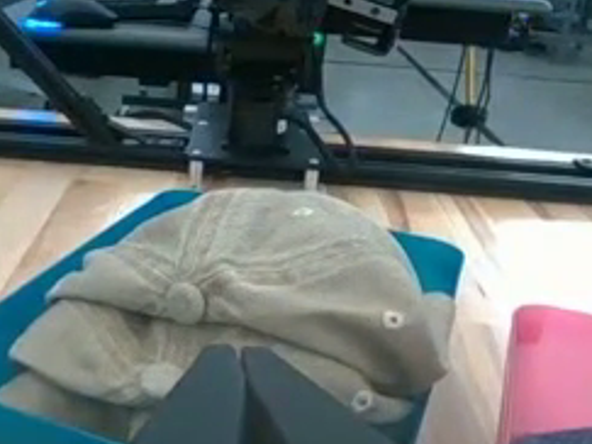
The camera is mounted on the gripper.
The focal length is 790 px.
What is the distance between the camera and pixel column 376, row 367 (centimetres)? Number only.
29.6
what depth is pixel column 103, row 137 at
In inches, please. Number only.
29.2
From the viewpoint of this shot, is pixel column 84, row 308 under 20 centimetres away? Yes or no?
No
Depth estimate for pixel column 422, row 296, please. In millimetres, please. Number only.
320
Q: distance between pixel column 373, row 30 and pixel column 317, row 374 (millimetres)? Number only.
359
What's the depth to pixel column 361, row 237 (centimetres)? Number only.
32.5
